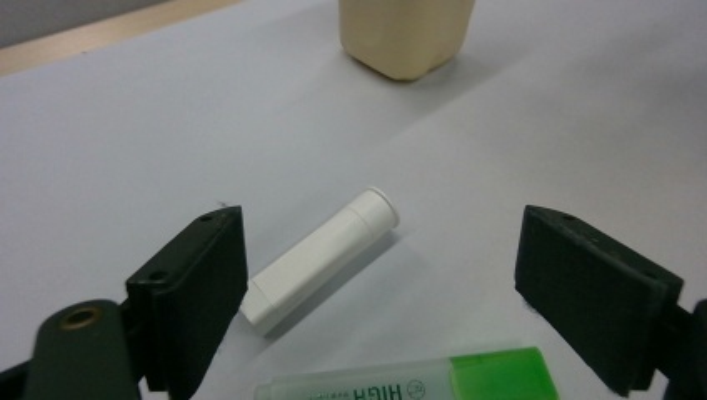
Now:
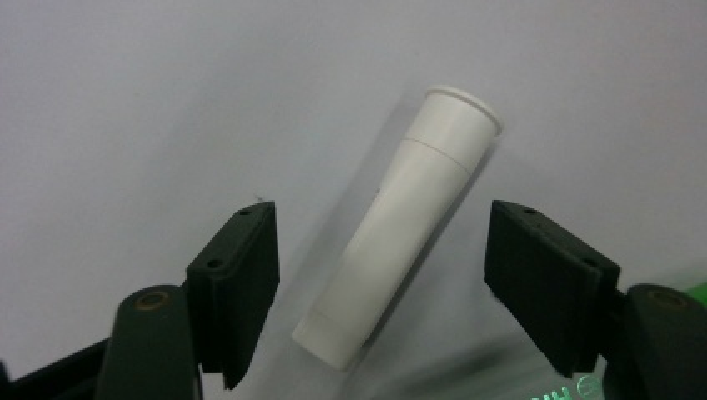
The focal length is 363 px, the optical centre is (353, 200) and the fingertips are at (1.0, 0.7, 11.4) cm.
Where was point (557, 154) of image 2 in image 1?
[436, 254]
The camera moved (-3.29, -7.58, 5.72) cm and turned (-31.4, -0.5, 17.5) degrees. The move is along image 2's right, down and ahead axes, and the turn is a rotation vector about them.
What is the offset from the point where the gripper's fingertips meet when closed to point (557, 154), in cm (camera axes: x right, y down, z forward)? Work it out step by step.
Match in image 1: (436, 254)
Lens distortion: small
With the camera's turn undone = (436, 254) rotated by (31.4, 0.5, -17.5) degrees = (428, 17)
Disparity in y = 17 - 154 = -137 px
Pixels from centre = 17 - 200 = -183 px
Depth = (focal length · move down - pixels from centre · move ahead) / disparity = (363 · (-7.58) - (-183) · 5.72) / (-137) = (-2751.54 - (-1046.76)) / (-137) = -1704.78 / (-137) = 12.4 cm
Right of the camera = (x - centre x) · depth / focal length = (557 - 353) · 12.4 / 363 = 7.0 cm
Down from the camera = (y - centre y) · depth / focal length = (154 - 200) · 12.4 / 363 = -1.6 cm
Offset = (right, down, depth) - fingertips = (7.0, -1.6, 12.4) - (1.0, 0.7, 11.4) = (6.0, -2.3, 1.0) cm
Between the fingers? no
